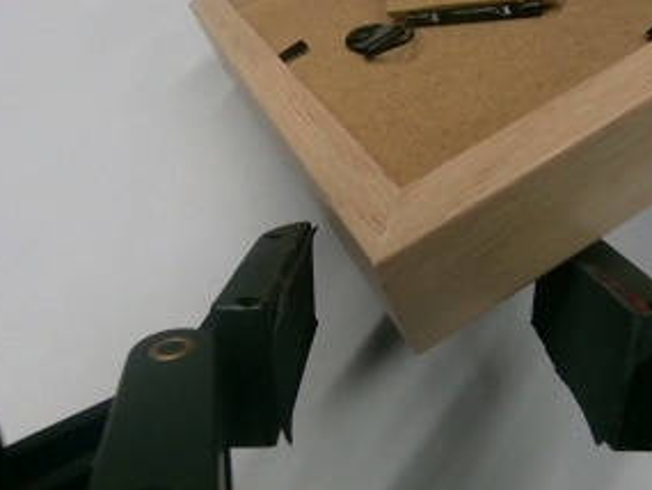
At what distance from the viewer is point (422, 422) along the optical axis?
0.117m

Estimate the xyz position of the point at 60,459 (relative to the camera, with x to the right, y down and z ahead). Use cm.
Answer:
(-3.3, 2.7, 6.5)

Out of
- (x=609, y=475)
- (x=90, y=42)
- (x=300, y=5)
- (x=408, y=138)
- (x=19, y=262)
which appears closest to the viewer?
(x=408, y=138)

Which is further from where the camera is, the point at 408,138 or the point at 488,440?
the point at 488,440

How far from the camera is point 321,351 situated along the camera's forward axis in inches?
5.07

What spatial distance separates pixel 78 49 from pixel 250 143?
0.082 metres

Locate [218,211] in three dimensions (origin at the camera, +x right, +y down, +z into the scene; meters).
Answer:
(-0.031, -0.010, 0.151)

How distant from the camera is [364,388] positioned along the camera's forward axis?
12.3cm

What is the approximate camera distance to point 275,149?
0.156 m

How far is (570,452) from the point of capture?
109mm

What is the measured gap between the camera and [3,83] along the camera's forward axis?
188 millimetres

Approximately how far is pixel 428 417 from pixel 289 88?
0.081m

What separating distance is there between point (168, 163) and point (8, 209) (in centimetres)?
5.2

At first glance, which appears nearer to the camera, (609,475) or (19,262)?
(609,475)

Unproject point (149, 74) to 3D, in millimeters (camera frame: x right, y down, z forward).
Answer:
(-60, -59, 177)

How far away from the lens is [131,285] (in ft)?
0.482

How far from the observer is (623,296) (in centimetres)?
6.3

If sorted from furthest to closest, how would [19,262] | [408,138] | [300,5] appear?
[19,262] > [300,5] > [408,138]

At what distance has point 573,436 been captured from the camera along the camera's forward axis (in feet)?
0.360

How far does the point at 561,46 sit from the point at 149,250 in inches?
4.71

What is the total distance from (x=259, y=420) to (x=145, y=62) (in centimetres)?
14.8

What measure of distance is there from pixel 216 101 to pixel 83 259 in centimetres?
6.4

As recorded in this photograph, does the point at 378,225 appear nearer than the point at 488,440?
Yes
